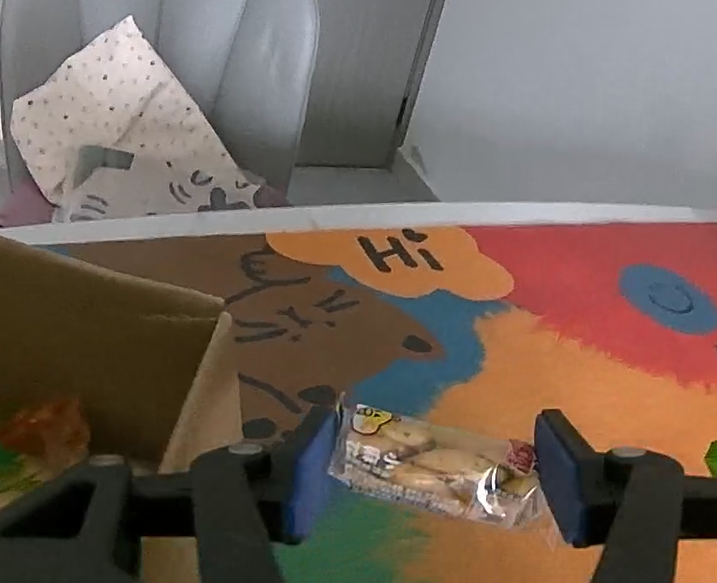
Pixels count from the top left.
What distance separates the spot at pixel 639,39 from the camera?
1165 mm

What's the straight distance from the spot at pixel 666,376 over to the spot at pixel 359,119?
1816 mm

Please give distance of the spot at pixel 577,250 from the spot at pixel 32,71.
734 mm

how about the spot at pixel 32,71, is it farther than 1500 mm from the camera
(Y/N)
N

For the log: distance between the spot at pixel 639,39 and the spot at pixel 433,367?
1127 mm

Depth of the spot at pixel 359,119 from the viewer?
2079 mm

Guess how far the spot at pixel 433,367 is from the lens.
354 mm

